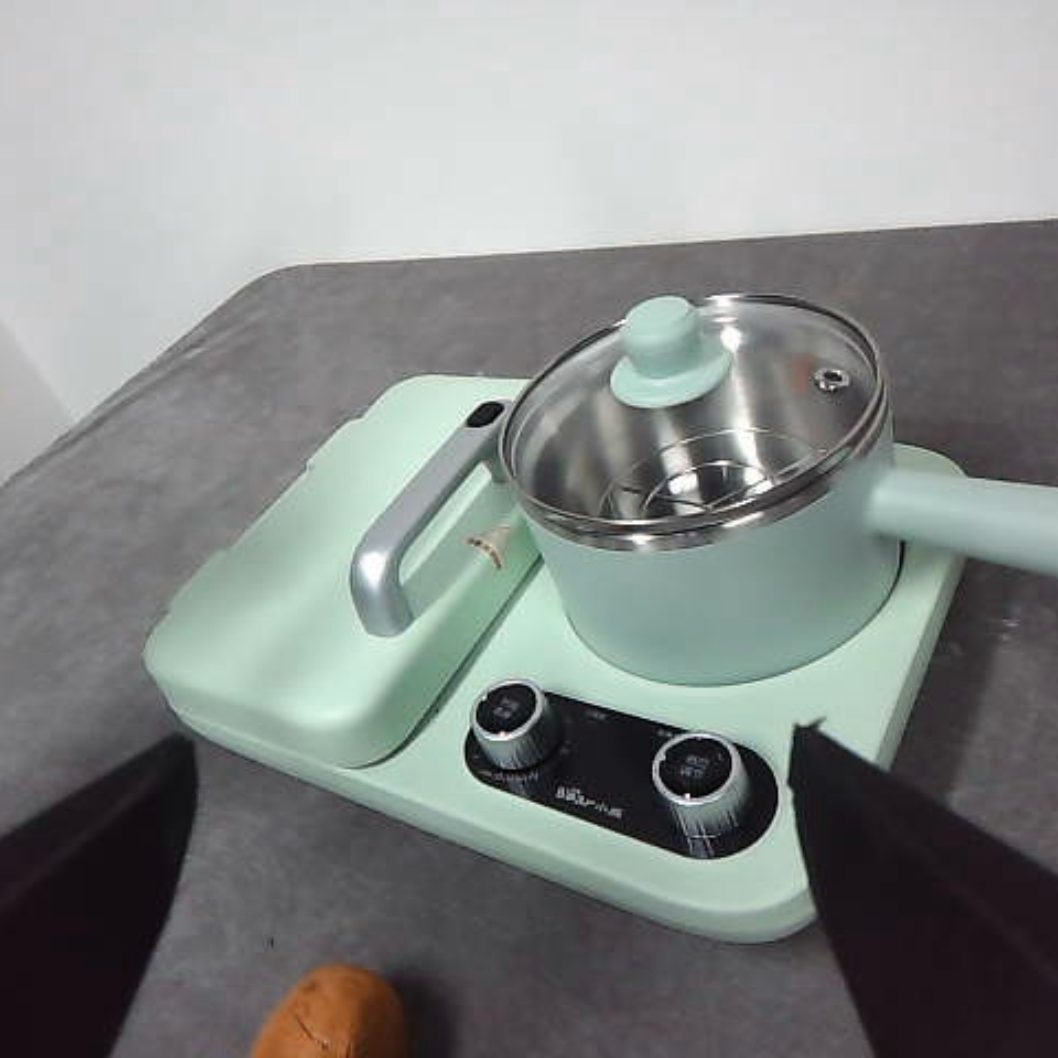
Suppose I mirror this picture across its vertical axis. Would the potato located at (338, 1012) then appear on the right or left? Answer: Right.
For the pot located at (770, 413) to come late in a sideways sweep across the picture, which side should the sweep start on, left or right? Answer: Left.
